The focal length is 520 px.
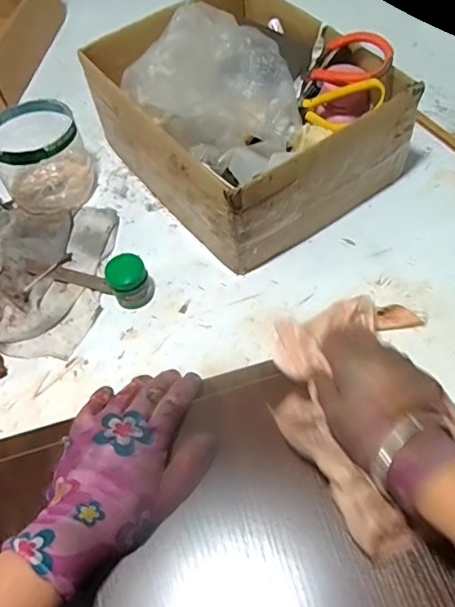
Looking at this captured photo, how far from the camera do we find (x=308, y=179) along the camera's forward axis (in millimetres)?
498

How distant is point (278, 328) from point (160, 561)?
0.198 metres

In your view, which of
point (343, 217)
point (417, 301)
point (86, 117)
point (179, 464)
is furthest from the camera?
point (86, 117)

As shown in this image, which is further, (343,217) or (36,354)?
(343,217)

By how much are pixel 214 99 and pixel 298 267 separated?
189 millimetres

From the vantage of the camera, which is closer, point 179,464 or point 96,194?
point 179,464

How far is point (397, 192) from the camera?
23.92 inches

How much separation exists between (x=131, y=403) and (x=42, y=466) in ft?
0.289

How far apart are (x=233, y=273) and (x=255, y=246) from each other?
0.049m

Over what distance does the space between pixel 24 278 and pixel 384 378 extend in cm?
40.2

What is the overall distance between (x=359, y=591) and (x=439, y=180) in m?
0.464

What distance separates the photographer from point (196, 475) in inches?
15.59

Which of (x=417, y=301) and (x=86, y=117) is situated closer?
(x=417, y=301)

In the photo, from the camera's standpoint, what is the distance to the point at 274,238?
1.774 ft

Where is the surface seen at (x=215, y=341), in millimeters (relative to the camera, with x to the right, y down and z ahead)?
(-12, 38, 517)

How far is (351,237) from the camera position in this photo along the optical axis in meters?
0.572

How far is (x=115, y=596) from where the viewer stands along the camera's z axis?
36.5 centimetres

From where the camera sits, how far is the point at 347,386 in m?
0.362

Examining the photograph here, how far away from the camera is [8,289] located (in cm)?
57.1

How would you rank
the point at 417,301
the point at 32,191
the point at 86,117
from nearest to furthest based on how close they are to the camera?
the point at 417,301 < the point at 32,191 < the point at 86,117

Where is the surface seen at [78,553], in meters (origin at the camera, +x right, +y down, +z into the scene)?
(-0.095, 0.161, 0.335)

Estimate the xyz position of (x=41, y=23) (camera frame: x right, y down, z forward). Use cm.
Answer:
(-29.2, -43.9, 82.6)

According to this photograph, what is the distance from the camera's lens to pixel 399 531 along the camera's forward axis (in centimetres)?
35.2
